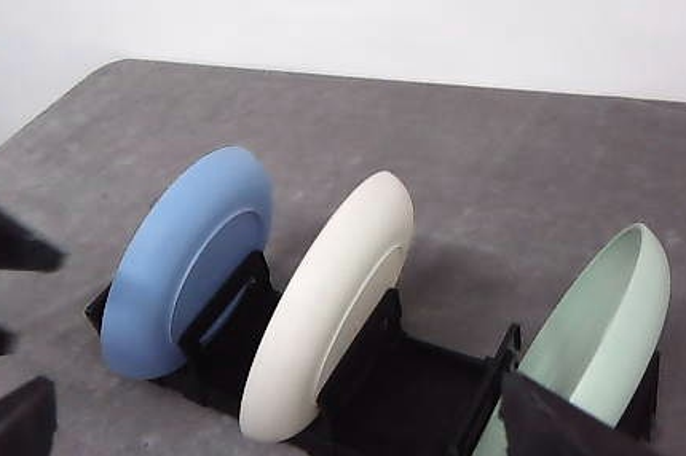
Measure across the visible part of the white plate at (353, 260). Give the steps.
Physical size ≈ 18.5 cm
Edges: (250, 435), (401, 184)
Apparent size = √((401 − 250)² + (435 − 184)²) = 293 px
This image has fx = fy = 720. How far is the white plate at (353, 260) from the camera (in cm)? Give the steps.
Depth = focal length × physical size / apparent size = 720 × 18.5 / 293 = 45.5 cm
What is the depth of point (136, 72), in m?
1.093
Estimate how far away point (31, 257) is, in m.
0.352
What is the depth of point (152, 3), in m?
1.022
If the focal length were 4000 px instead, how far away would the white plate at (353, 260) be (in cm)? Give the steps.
Depth = focal length × physical size / apparent size = 4000 × 18.5 / 293 = 252.6 cm
